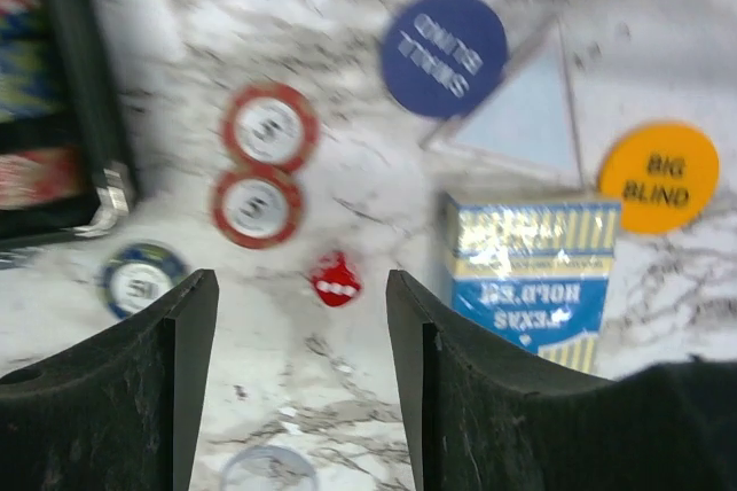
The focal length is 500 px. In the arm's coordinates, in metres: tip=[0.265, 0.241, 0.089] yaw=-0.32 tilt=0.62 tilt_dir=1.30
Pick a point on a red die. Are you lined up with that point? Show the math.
Red die: at (334, 279)
Where the gripper would land if it went straight down: (316, 220)
Error right in the image ~ 0.007 m
Error up in the image ~ -0.022 m
Image right, in the arm's axes = (cos(yaw), sin(yaw)) = (cos(-0.32), sin(-0.32)) = (0.949, -0.315)
Image up, in the arm's axes = (-sin(yaw), cos(yaw)) = (0.315, 0.949)
Move = error right * image right + error up * image up = 0.007 * (0.949, -0.315) + (-0.022) * (0.315, 0.949) = (0.000, -0.023) m
Goal = tip + move = (0.265, 0.241) + (0.000, -0.023) = (0.265, 0.218) m
Length of the move = sqrt(0.000**2 + (-0.023)**2) = 0.023 m
Lined up (within 0.02 m)? 0.023 >= 0.02, so no
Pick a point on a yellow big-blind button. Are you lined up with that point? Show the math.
Yellow big-blind button: at (660, 170)
Where the gripper would land if it went straight down: (316, 220)
Error right in the image ~ 0.145 m
Error up in the image ~ 0.022 m
Image right, in the arm's axes = (cos(yaw), sin(yaw)) = (cos(-0.32), sin(-0.32)) = (0.949, -0.315)
Image up, in the arm's axes = (-sin(yaw), cos(yaw)) = (0.315, 0.949)
Move = error right * image right + error up * image up = 0.145 * (0.949, -0.315) + 0.022 * (0.315, 0.949) = (0.145, -0.025) m
Goal = tip + move = (0.265, 0.241) + (0.145, -0.025) = (0.410, 0.216) m
Length of the move = sqrt(0.145**2 + (-0.025)**2) = 0.147 m
Lined up (within 0.02 m)? 0.147 >= 0.02, so no
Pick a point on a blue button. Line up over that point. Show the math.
Blue button: at (445, 40)
Where the gripper would land if it went straight down: (316, 220)
Error right in the image ~ 0.051 m
Error up in the image ~ 0.073 m
Image right, in the arm's axes = (cos(yaw), sin(yaw)) = (cos(-0.32), sin(-0.32)) = (0.949, -0.315)
Image up, in the arm's axes = (-sin(yaw), cos(yaw)) = (0.315, 0.949)
Move = error right * image right + error up * image up = 0.051 * (0.949, -0.315) + 0.073 * (0.315, 0.949) = (0.071, 0.053) m
Goal = tip + move = (0.265, 0.241) + (0.071, 0.053) = (0.336, 0.294) m
Length of the move = sqrt(0.071**2 + 0.053**2) = 0.089 m
Lined up to begin with (within 0.02 m)? 0.089 >= 0.02, so no
